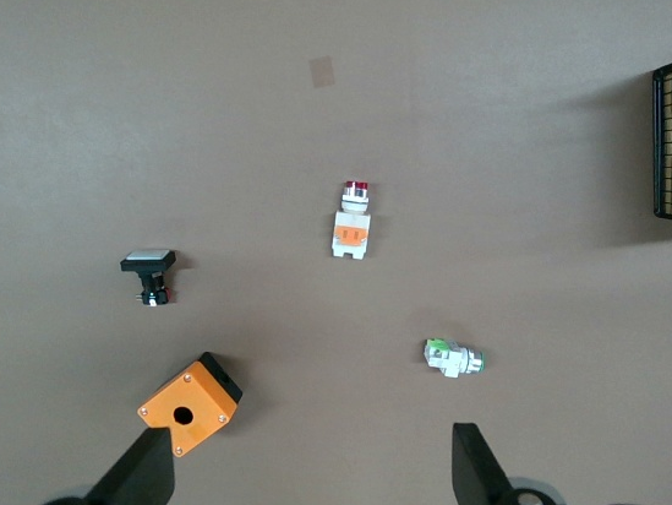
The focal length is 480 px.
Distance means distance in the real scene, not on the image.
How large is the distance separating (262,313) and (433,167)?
25.5 centimetres

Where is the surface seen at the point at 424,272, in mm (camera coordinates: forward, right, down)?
(537, 100, 23)

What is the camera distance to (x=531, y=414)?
56.1 cm

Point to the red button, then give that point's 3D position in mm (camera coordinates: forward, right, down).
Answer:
(353, 221), at (503, 18, -33)

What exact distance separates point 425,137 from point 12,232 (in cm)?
48.1

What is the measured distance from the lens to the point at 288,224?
0.535m

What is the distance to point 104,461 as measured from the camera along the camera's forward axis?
60.0cm

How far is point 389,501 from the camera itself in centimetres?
59.2

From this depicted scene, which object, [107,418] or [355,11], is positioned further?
[107,418]

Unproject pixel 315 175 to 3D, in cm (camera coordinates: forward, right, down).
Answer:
(52.3, -2.3, -8.4)

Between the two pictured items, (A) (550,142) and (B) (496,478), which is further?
(A) (550,142)

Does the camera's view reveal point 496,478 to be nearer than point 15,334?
Yes

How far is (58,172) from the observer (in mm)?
536

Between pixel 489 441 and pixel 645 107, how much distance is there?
417 mm

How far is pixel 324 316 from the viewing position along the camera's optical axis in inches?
21.73

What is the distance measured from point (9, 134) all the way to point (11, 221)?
0.097 metres

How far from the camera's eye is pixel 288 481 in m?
0.593

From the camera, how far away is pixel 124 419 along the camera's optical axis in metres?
0.588
